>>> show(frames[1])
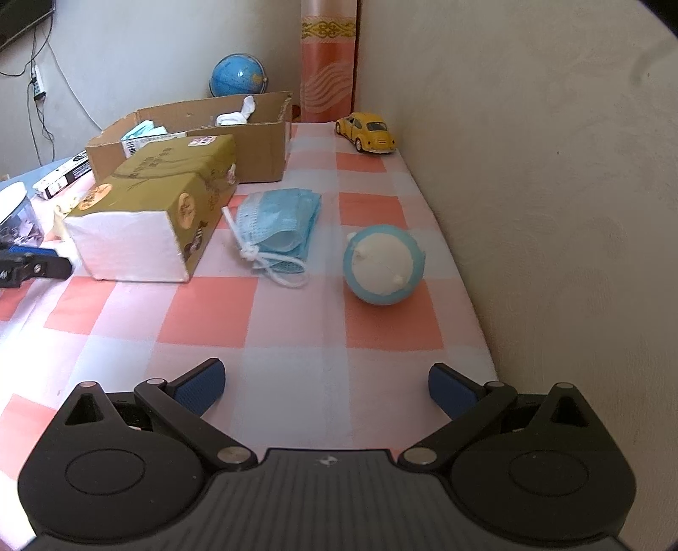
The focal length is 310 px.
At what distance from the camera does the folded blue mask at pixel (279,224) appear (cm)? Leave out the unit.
19.0
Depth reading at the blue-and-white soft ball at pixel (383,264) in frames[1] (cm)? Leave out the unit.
16.0
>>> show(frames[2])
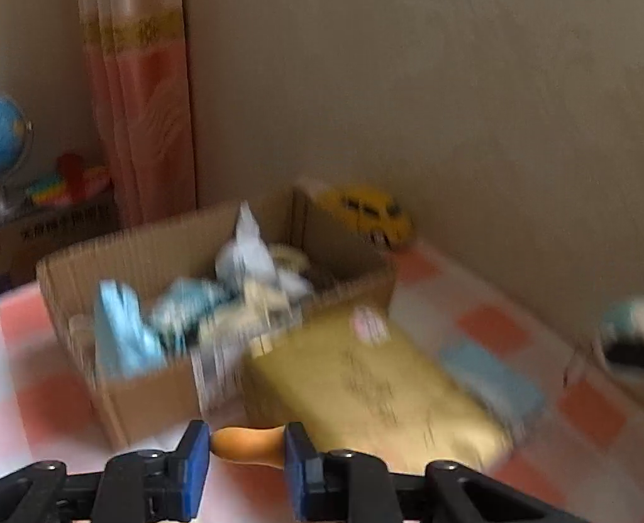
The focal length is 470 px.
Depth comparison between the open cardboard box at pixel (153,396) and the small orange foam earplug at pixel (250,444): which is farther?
open cardboard box
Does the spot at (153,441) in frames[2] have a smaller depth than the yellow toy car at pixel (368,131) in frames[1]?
Yep.
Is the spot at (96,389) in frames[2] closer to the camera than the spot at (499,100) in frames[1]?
Nope.
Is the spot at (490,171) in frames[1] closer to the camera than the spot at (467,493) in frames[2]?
Nope.
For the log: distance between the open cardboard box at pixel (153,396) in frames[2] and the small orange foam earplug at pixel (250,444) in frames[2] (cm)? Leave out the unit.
12.8
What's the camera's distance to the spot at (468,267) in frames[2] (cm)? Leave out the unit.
46.5
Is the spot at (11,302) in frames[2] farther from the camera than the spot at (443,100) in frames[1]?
Yep.
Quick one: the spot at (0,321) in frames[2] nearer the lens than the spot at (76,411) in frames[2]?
Nope.
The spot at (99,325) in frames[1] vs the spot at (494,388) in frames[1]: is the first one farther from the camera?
Yep.
